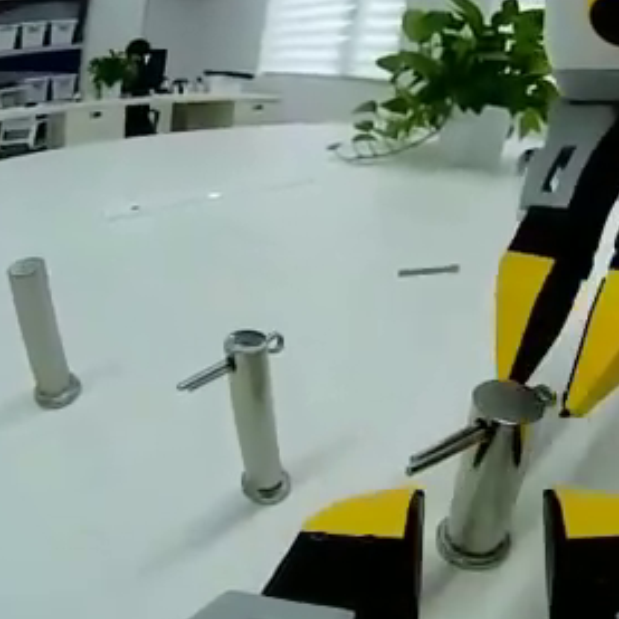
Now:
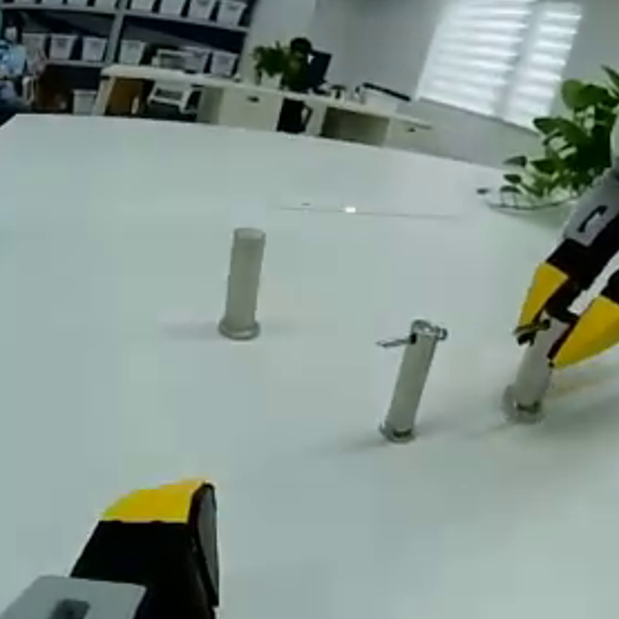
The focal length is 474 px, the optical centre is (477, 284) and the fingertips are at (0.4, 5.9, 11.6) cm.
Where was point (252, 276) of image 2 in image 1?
[45, 319]
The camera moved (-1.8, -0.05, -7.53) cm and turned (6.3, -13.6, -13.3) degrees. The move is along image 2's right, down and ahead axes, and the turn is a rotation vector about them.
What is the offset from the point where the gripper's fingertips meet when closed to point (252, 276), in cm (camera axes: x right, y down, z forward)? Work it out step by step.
Match in image 1: (45, 319)
Lens distortion: too large to triangulate
Depth ≈ 25.2 cm
Right of the camera ≈ -13.0 cm
Down from the camera ≈ -0.5 cm
From the fingertips = (right, down, depth) − fingertips = (-13.0, -0.5, 25.2) − (0.4, 5.9, 11.6) = (-13.4, -6.4, 13.6) cm
Would closing now pinch that exact spot? no
